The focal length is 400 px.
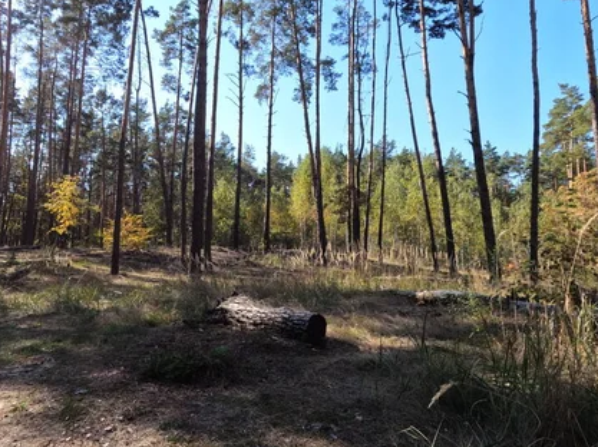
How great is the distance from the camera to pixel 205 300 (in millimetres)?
6317

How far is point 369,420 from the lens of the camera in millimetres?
2487

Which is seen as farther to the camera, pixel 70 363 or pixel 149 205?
pixel 149 205

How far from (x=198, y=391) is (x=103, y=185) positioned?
2728 cm

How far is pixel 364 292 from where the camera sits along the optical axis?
719 centimetres

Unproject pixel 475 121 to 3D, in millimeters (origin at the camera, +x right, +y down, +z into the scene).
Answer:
(4491, -2641, 10399)

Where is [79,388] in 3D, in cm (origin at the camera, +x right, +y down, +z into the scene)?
(-163, 122, 295)

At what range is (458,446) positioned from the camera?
198cm

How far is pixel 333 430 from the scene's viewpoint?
7.76ft

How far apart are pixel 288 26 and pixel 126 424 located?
17978 mm

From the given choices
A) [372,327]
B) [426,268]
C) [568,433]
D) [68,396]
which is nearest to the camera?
[568,433]

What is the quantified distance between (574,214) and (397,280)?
4.54 m

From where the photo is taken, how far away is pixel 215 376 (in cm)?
313

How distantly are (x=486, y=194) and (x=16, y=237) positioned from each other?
38.3m

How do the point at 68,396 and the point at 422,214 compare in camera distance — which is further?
the point at 422,214

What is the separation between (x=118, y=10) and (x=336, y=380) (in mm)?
19358

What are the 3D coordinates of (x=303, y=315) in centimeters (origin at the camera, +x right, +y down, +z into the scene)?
(4, 98, 434)

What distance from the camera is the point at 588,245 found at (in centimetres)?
455

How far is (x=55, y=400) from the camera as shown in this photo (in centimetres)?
274

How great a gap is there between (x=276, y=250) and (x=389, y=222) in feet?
47.5

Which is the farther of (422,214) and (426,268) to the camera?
(422,214)

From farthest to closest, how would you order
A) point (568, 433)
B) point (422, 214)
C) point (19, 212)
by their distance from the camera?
point (19, 212)
point (422, 214)
point (568, 433)

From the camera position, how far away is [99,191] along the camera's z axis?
35.6 metres
